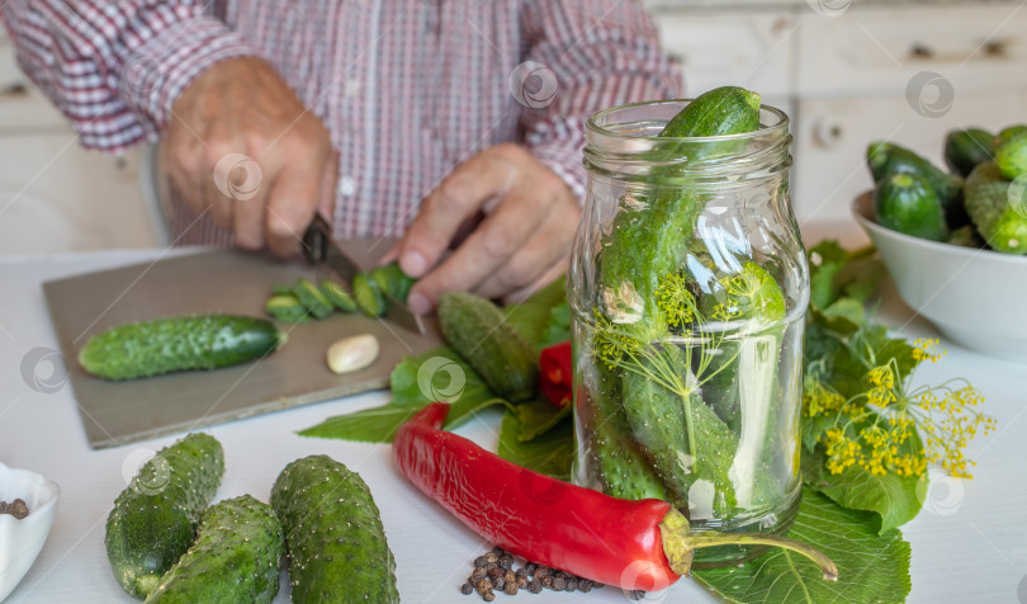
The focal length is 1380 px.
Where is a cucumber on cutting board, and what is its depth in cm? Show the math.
Position in the image: (178, 345)
Edges: (79, 358), (284, 335)
Size in the image = sqrt((284 - 79)^2 + (358 - 335)^2) = 206 px
Real size: about 10.8 cm
Distance = focal length * real size / size in the image = 1380 * 10.8 / 206 = 72.3 cm
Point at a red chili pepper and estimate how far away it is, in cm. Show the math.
Position in the image: (557, 513)
Edges: (393, 452), (834, 577)
Size in the image = sqrt((834 - 393)^2 + (577 - 452)^2) = 458 px
Real size: about 17.6 cm
Distance = focal length * real size / size in the image = 1380 * 17.6 / 458 = 53.0 cm
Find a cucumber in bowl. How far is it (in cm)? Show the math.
Position in the image: (909, 207)
Edges: (879, 183), (945, 234)
Size in the image = sqrt((945 - 879)^2 + (234 - 183)^2) = 83 px
Real size: about 4.1 cm
Distance = focal length * real size / size in the image = 1380 * 4.1 / 83 = 68.2 cm
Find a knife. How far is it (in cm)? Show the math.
Position in the image: (350, 269)
Edges: (307, 230), (424, 334)
Size in the image = sqrt((424 - 307)^2 + (334 - 230)^2) = 157 px
Real size: about 9.8 cm
Distance = focal length * real size / size in the image = 1380 * 9.8 / 157 = 86.1 cm
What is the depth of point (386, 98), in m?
1.073
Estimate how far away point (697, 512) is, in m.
0.525
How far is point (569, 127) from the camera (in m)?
0.946
